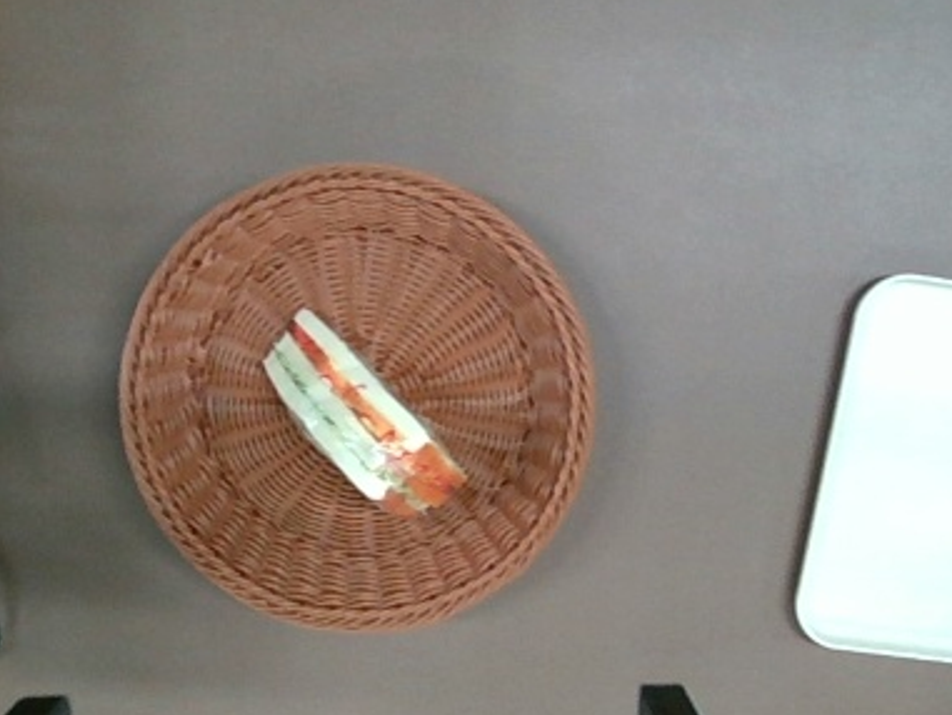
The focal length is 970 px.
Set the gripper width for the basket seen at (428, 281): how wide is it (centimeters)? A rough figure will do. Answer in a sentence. The true width of the basket seen at (428, 281) is 29 cm.
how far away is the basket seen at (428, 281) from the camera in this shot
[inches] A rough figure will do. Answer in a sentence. Seen from the camera, the basket seen at (428, 281) lies at a depth of 25 in.
